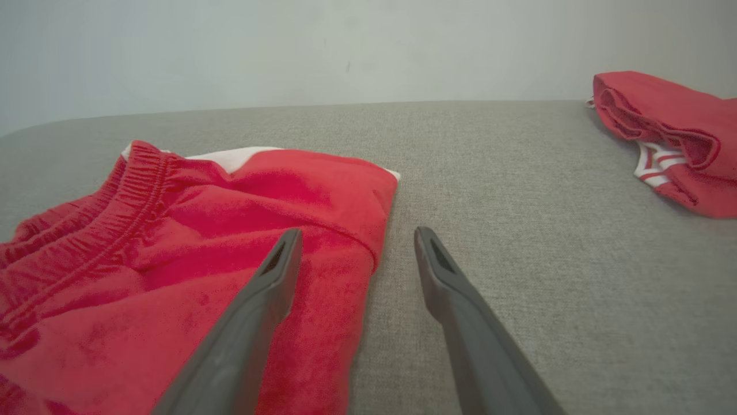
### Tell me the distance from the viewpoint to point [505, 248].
15.7 cm

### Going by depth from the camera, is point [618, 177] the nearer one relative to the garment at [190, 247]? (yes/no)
No

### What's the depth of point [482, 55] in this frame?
43.9 cm

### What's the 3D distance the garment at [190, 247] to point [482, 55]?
49.5 cm

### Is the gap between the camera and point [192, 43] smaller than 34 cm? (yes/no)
No

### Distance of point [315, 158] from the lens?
16.3 cm

